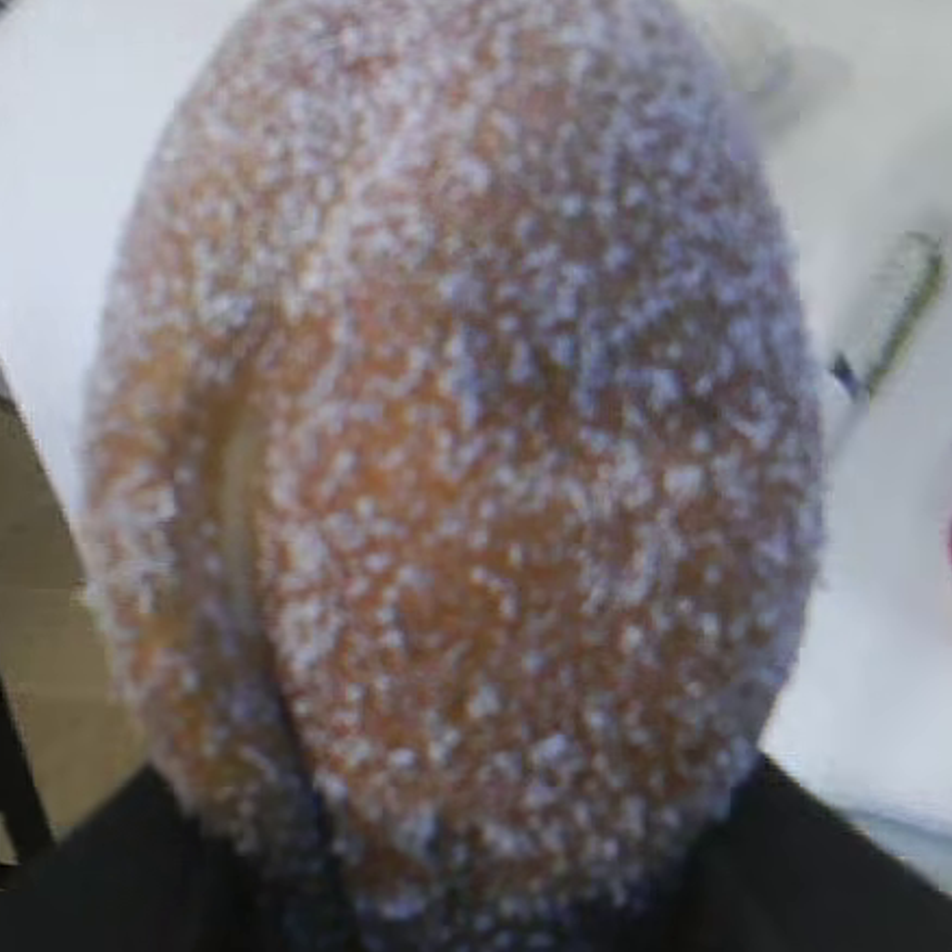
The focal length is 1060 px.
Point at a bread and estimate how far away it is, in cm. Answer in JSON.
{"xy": [455, 435], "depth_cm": 6.5}
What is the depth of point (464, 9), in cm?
6.9
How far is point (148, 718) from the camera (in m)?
0.071
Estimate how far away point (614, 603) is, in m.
0.066
